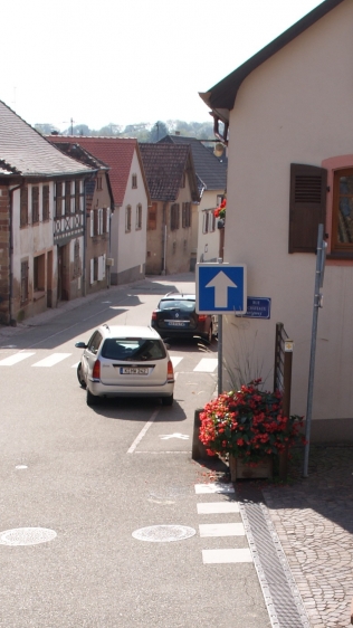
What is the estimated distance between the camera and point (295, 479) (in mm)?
15656

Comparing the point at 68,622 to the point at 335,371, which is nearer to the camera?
the point at 68,622

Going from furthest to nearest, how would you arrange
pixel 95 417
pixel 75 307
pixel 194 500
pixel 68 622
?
pixel 75 307, pixel 95 417, pixel 194 500, pixel 68 622

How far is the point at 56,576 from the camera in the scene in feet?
37.8

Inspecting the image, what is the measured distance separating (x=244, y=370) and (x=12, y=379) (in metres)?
9.68

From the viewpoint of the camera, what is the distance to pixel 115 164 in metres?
63.3

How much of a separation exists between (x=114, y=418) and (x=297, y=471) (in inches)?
242

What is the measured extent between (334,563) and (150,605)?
2.23m

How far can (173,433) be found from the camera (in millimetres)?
19934

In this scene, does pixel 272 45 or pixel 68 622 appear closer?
pixel 68 622

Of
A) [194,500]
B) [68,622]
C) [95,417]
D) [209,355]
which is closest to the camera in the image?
[68,622]

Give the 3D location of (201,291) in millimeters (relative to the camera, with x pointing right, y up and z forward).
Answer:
(356, 310, 16255)

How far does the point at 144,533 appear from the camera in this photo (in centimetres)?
1314

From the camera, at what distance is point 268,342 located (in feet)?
60.2

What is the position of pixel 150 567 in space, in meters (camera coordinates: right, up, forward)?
(-0.29, -2.63, 11.80)

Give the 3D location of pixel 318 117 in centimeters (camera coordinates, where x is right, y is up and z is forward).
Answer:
(216, 292, 1773)

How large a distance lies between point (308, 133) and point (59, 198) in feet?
104

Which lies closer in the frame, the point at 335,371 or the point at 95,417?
the point at 335,371

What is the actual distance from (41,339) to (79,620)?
2684 centimetres

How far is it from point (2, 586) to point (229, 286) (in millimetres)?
6382

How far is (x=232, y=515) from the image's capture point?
13919 mm

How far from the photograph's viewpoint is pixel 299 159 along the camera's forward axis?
1774 centimetres

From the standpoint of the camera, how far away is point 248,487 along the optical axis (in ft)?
50.4
